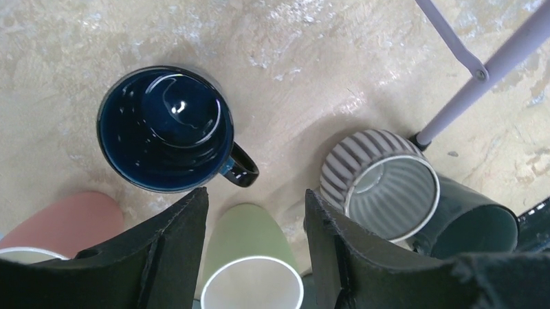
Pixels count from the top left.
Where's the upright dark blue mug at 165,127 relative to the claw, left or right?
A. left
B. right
A
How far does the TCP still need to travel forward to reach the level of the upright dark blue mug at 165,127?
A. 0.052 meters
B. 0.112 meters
B
